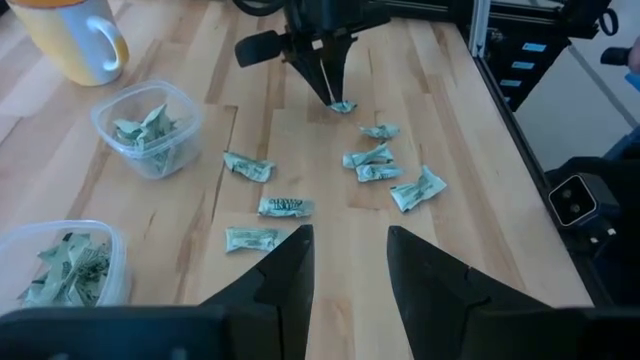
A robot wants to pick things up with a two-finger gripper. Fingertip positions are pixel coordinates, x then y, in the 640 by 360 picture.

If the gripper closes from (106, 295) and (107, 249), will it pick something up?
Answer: No

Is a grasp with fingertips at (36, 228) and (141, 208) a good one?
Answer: No

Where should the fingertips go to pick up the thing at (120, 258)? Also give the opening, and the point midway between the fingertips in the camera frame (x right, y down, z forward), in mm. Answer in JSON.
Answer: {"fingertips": [[59, 329], [104, 217]], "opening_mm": 86, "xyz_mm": [-178, 63, 239]}

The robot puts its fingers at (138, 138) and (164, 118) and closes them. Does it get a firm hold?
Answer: No

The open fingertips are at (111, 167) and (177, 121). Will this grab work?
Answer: Yes

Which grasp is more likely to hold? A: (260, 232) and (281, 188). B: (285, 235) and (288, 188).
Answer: B

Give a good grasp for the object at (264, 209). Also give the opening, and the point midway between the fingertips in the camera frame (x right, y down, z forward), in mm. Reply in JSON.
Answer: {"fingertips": [[285, 227], [286, 194]], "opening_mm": 38, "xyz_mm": [-36, 27, 320]}

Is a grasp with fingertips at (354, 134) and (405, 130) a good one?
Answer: Yes

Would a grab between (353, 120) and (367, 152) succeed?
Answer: No

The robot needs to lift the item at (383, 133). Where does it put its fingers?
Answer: [[375, 123], [386, 144]]

